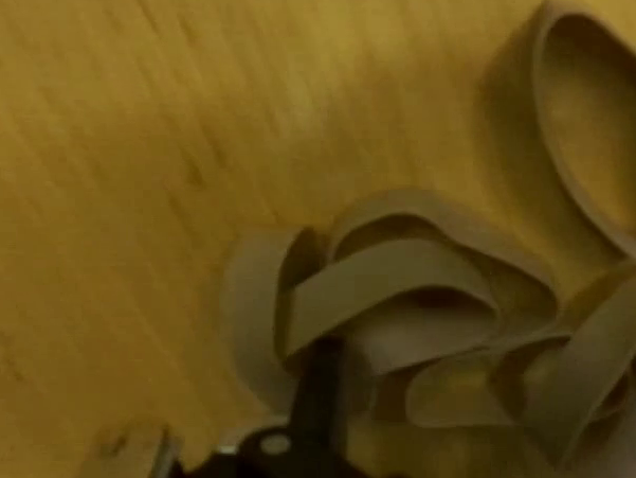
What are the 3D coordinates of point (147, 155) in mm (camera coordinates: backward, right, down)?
(-169, -35, -17)

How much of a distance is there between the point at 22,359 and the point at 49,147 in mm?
58

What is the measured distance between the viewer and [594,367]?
0.157 metres

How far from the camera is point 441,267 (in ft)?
0.513

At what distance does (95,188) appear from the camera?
0.571ft

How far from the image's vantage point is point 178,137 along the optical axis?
16.5 cm

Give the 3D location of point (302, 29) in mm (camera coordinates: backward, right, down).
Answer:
(-151, -3, -40)

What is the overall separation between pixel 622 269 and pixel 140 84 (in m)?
0.107

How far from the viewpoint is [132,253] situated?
18.0 cm

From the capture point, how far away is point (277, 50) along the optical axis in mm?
154

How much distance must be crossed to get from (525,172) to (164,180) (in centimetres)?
7.6

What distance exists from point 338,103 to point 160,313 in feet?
0.220

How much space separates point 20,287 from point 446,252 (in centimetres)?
9.9

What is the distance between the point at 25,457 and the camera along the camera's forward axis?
0.214 m

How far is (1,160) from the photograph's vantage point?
0.175m

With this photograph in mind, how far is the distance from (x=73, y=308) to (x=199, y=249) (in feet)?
0.118

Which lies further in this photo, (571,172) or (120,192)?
(120,192)

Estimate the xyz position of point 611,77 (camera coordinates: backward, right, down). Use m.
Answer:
(-0.145, 0.056, -0.031)

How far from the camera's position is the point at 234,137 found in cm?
16.3
